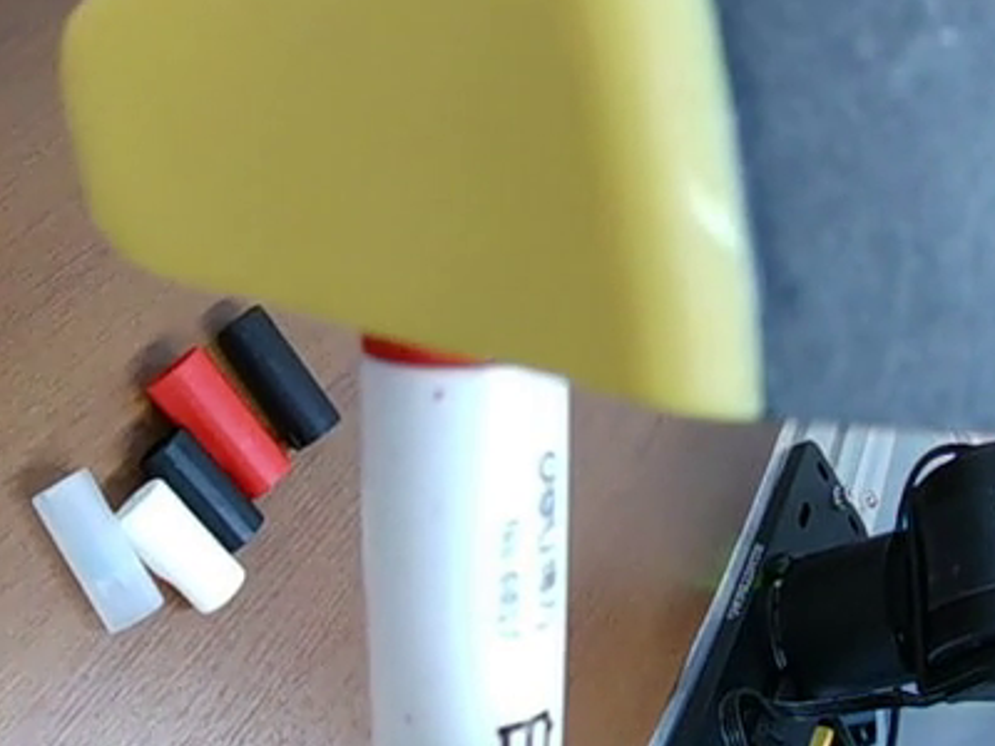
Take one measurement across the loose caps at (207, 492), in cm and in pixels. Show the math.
True size ≈ 3.2 cm
Opposite edges: (155, 447), (257, 534)
Size in pixels = sqrt((257 - 155)^2 + (534 - 447)^2) = 134 px
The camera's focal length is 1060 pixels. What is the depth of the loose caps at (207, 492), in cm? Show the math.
Distance from the camera = focal length * true size / size in pixels = 1060 * 3.2 / 134 = 25.3 cm
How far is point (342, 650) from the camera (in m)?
0.27
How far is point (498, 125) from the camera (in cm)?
4.5
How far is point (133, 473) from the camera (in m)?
0.24
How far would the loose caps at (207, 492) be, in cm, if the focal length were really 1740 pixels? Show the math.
Distance from the camera = focal length * true size / size in pixels = 1740 * 3.2 / 134 = 41.6 cm
